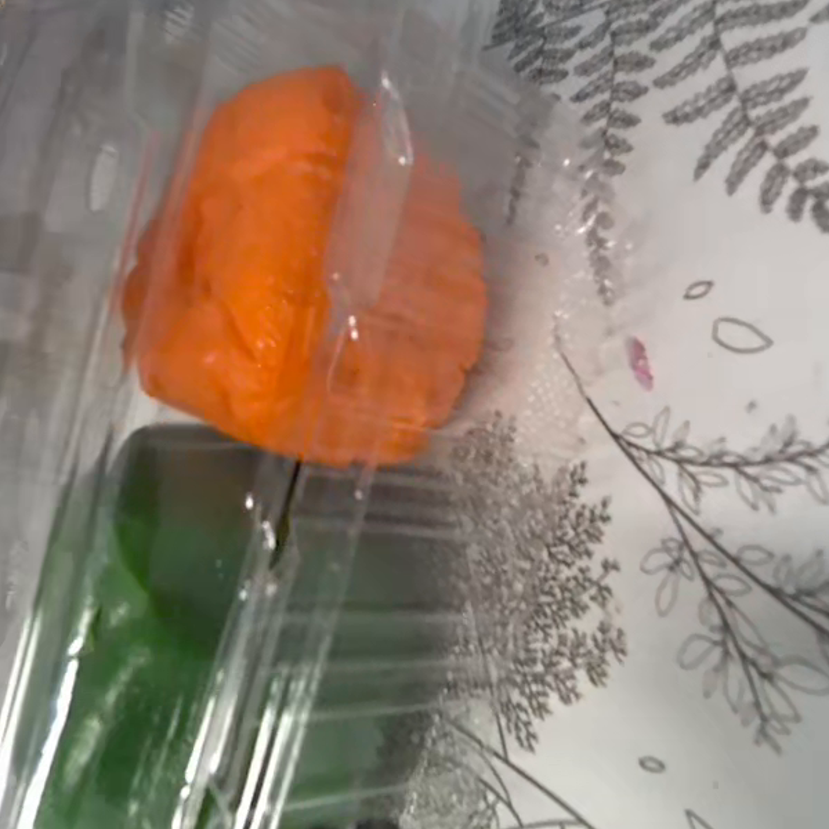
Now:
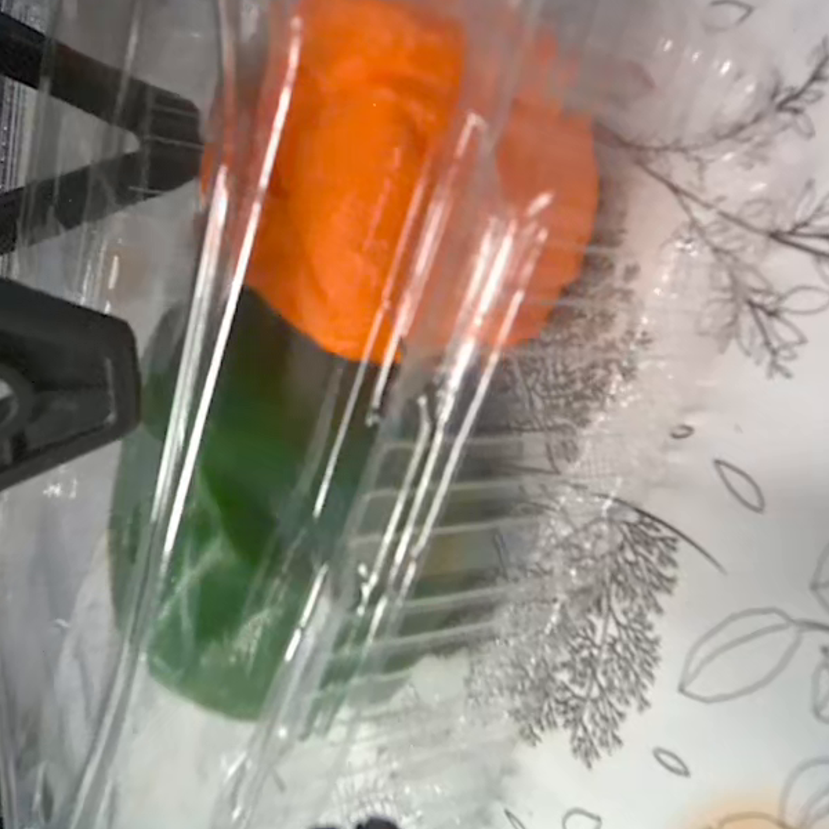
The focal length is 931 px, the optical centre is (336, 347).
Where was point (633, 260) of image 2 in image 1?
[613, 556]
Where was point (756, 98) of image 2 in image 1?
[767, 439]
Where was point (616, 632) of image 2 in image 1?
out of view
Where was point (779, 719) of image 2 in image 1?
out of view
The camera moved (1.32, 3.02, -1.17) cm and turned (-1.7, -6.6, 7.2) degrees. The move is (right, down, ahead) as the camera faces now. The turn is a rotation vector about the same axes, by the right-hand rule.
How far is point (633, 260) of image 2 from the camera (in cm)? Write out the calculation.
In image 1: (613, 556)
Lens distortion: small, but non-square pixels can throw off triangulation
Depth ≈ 14.0 cm
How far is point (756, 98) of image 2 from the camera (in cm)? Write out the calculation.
In image 1: (767, 439)
Lens distortion: small, but non-square pixels can throw off triangulation
Depth ≈ 12.2 cm
